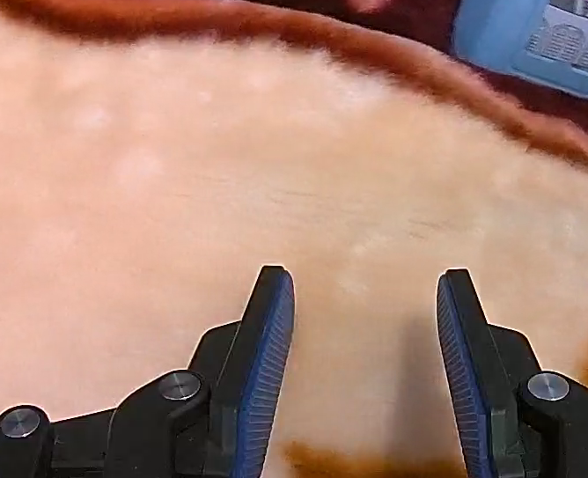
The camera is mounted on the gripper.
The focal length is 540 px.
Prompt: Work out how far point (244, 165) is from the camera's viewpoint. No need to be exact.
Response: approximately 155 mm

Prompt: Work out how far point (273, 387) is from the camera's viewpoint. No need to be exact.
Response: approximately 101 mm

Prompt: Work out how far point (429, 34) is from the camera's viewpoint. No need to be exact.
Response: approximately 210 mm

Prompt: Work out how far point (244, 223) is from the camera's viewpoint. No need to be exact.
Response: approximately 146 mm

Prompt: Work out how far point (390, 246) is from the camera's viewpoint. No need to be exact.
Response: approximately 149 mm

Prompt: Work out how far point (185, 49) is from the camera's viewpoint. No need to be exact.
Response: approximately 175 mm

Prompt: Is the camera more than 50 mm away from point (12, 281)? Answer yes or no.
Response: yes

